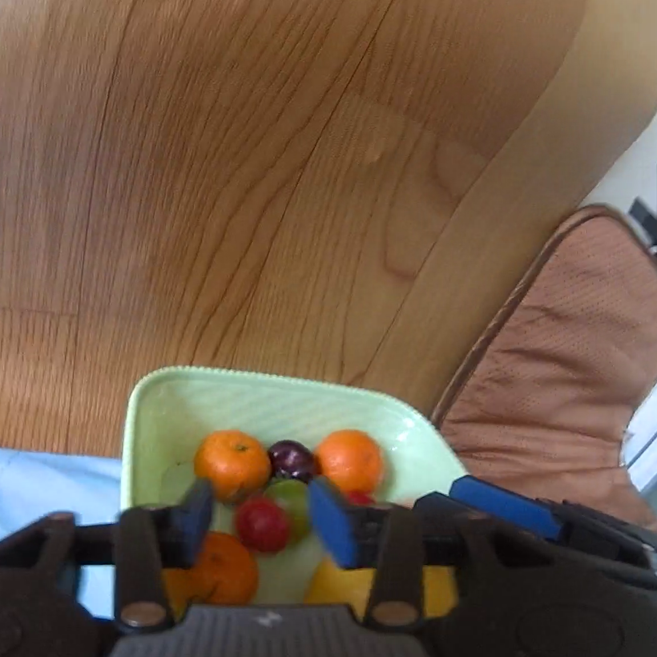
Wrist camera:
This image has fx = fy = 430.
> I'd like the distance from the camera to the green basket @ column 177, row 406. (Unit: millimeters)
207 millimeters
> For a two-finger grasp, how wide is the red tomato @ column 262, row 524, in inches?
0.9 inches
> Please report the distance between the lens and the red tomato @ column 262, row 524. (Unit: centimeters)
17.2 centimeters
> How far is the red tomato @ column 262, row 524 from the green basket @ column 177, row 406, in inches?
2.9 inches
